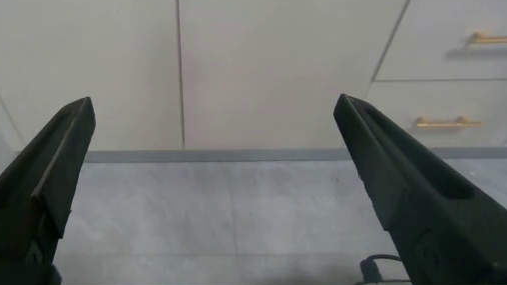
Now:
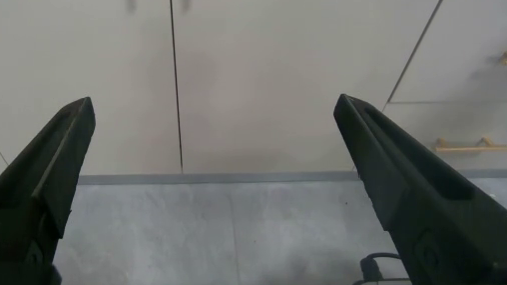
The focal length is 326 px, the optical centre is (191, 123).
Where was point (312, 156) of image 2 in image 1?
[305, 133]
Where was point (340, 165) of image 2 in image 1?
[331, 144]
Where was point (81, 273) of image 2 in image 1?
[89, 240]
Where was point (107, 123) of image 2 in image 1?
[116, 99]
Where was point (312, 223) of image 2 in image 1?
[305, 197]
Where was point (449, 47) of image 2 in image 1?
[425, 28]
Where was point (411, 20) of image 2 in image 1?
[390, 2]
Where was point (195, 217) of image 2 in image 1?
[195, 191]
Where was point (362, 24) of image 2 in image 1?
[347, 5]
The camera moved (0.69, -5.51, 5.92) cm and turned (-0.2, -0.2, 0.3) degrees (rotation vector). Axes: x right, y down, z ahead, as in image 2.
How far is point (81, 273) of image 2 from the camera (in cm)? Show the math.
In image 1: (89, 240)
Lens distortion: small
With the camera's turn undone = (89, 240) rotated by (0.2, 0.2, -0.3) degrees = (91, 239)
Parallax in y = 239 - 273 = -34 px
Pixels from centre = 239 - 123 = 116 px
Depth = (focal length * move down - pixels from centre * move ahead) / parallax = (326 * (-5.51) - 116 * 5.92) / (-34) = (-1796.26 - 686.72) / (-34) = -2482.98 / (-34) = 73.0 cm
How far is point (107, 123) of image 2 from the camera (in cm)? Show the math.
In image 1: (116, 99)
Lens distortion: small
With the camera's turn undone = (116, 99) rotated by (0.2, 0.2, -0.3) degrees = (117, 98)
Parallax in y = 98 - 123 = -25 px
Pixels from centre = 98 - 123 = -25 px
Depth = (focal length * move down - pixels from centre * move ahead) / parallax = (326 * (-5.51) - (-25) * 5.92) / (-25) = (-1796.26 - (-148)) / (-25) = -1648.26 / (-25) = 65.9 cm
